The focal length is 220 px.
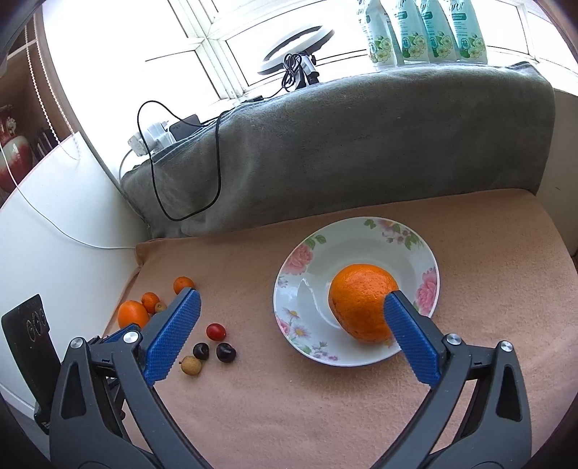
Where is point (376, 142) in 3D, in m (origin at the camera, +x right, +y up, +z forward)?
(0.098, 0.097, 0.228)

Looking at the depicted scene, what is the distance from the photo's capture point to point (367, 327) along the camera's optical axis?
15.3 cm

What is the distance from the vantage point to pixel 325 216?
0.325 meters

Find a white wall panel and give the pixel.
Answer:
(54, 235)

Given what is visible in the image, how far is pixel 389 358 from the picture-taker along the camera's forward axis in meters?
0.167

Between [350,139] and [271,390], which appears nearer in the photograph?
[271,390]

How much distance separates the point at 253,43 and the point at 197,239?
93.1 cm

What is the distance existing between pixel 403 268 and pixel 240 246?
0.851 ft

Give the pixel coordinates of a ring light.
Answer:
[296,43]

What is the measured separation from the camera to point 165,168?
304mm

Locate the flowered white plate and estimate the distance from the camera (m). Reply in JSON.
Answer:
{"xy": [361, 235], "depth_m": 0.265}

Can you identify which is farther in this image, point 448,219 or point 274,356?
point 448,219

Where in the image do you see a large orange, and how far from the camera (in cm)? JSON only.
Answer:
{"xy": [361, 307], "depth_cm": 15.5}

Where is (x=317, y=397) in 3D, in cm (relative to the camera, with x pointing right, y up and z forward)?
(2.6, -16.1, 16.5)

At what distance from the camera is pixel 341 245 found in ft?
0.894

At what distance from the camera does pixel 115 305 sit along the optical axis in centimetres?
38.4

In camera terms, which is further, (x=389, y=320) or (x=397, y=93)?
(x=397, y=93)

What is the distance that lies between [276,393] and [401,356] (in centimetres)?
12.9

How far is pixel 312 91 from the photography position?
0.215m

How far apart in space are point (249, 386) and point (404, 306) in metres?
0.200

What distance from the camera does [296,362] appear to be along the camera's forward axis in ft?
0.659
